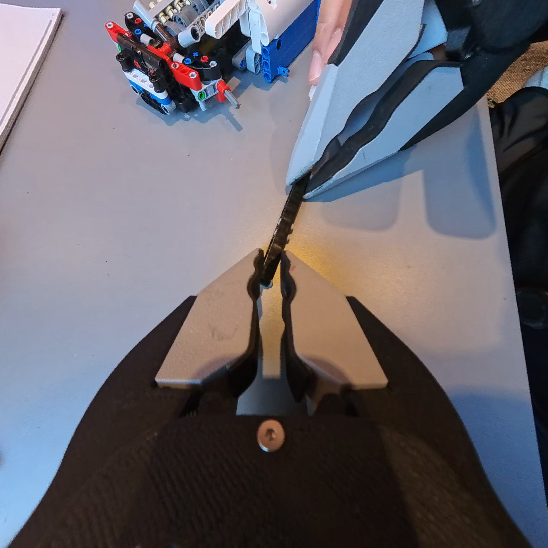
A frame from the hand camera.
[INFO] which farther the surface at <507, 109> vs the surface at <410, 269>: The surface at <507, 109>.
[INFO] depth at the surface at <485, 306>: 14.6cm.
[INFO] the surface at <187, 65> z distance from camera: 15.7cm.
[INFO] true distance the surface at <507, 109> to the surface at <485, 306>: 26.3cm.
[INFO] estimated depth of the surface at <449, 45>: 12.1cm.
